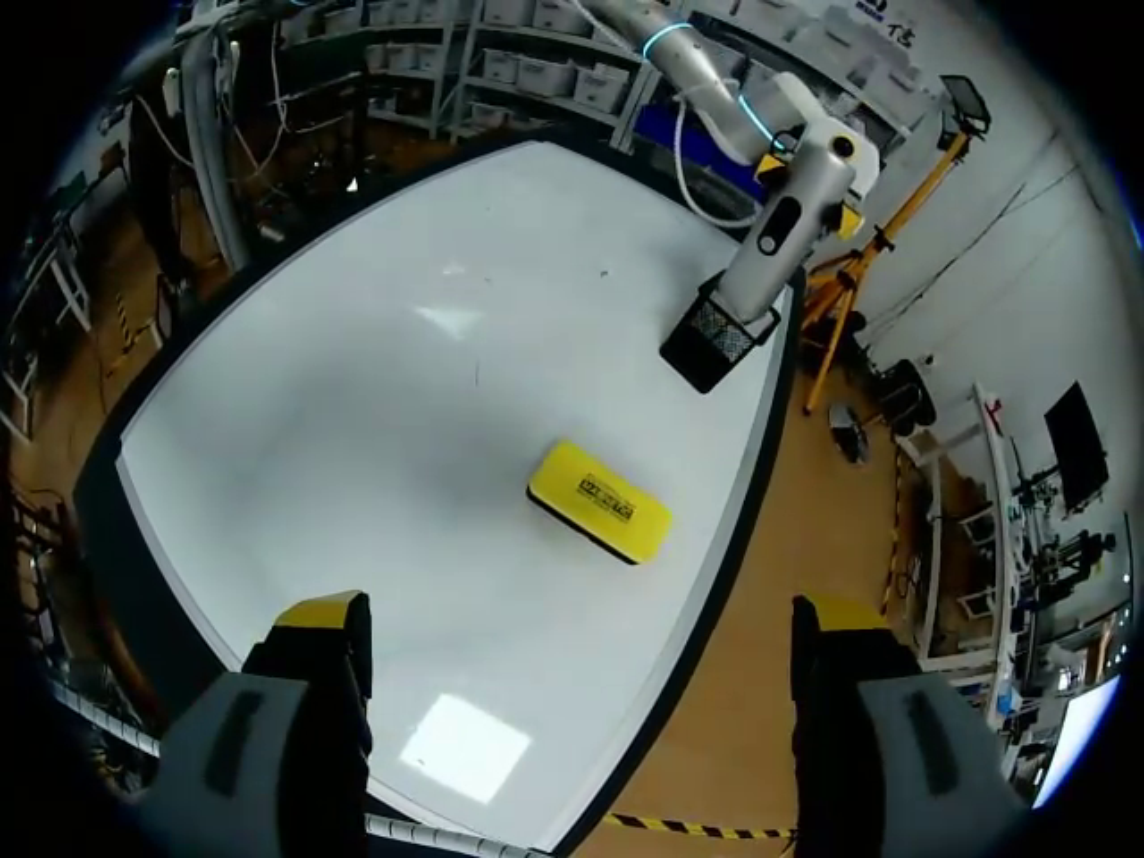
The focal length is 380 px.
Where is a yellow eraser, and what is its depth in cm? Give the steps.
Position in the image: (574, 483)
Edge pixels: (542, 465), (659, 543)
Apparent size = √((659 − 542)² + (543 − 465)²) = 141 px
Real size ≈ 10.8 cm
Distance = focal length × real size ÷ apparent size = 380 × 10.8 ÷ 141 = 29.1 cm
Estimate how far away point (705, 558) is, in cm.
30.9
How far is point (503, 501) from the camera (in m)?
0.285
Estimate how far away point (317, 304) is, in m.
0.310
